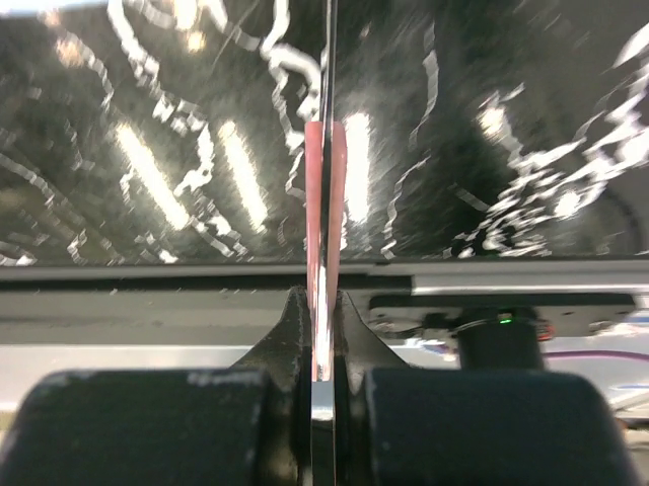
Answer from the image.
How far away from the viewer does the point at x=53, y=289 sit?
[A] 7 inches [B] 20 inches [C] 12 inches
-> [C]
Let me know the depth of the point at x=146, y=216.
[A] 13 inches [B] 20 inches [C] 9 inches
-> [C]
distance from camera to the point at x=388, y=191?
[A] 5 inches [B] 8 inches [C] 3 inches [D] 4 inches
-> [B]
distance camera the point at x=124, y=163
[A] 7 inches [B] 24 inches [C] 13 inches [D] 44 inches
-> [A]
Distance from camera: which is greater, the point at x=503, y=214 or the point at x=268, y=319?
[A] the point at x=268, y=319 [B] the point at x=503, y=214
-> [A]
